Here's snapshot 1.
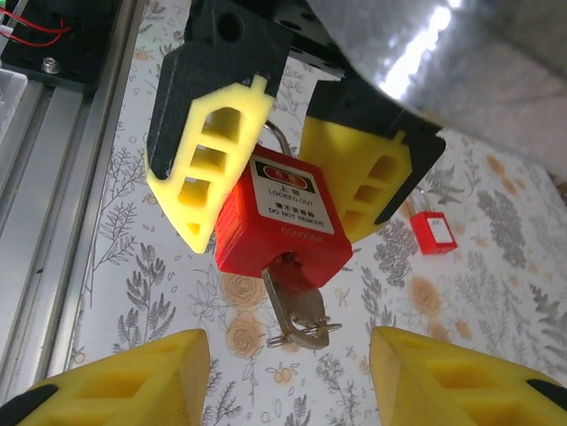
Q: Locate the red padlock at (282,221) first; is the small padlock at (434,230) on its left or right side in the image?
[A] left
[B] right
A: [B] right
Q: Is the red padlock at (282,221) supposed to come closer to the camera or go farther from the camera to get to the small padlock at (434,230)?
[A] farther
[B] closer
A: [A] farther
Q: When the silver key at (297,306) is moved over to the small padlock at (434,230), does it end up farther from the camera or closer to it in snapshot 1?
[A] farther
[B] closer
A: [A] farther
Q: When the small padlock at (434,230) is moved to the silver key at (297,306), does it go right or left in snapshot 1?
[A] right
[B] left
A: [B] left
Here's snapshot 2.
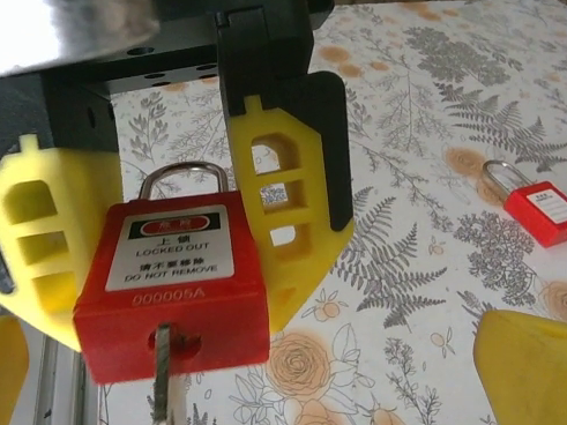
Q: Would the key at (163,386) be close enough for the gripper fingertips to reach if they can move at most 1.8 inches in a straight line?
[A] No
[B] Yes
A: [B] Yes
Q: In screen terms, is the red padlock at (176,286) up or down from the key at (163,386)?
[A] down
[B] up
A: [B] up
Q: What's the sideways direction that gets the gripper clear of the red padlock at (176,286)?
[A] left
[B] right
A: [B] right
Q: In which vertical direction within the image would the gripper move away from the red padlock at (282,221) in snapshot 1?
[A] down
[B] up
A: [A] down
